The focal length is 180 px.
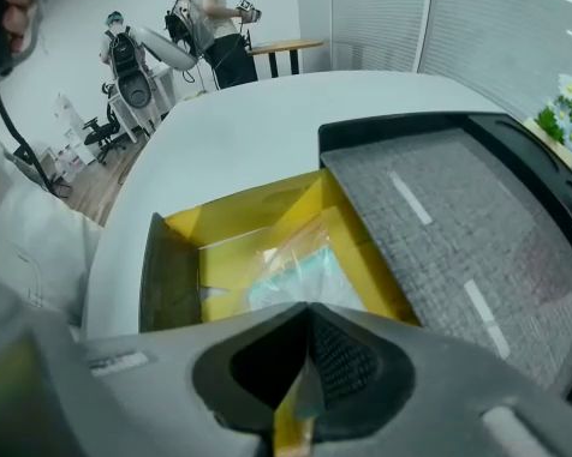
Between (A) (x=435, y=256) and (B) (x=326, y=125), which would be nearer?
(A) (x=435, y=256)

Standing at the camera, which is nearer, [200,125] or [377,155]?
[377,155]

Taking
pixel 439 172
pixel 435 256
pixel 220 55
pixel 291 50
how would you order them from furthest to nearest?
pixel 291 50
pixel 220 55
pixel 439 172
pixel 435 256

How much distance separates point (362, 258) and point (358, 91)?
382 millimetres

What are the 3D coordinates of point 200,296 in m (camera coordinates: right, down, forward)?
(-0.068, 0.054, 0.135)

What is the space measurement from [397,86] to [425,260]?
1.627 ft

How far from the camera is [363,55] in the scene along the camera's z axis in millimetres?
892

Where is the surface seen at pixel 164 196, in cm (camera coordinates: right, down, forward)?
(-15.5, -3.8, 21.0)

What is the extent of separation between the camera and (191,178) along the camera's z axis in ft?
0.716

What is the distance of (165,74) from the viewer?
70.46 inches

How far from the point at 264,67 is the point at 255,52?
157.1 centimetres

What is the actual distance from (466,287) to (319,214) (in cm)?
11.7

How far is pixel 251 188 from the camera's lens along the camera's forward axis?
4.74 inches

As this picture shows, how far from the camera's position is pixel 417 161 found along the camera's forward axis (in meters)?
0.094

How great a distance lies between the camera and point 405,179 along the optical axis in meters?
0.088

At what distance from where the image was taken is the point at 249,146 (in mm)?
235

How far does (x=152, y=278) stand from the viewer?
0.317 ft

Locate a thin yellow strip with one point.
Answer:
(292,433)
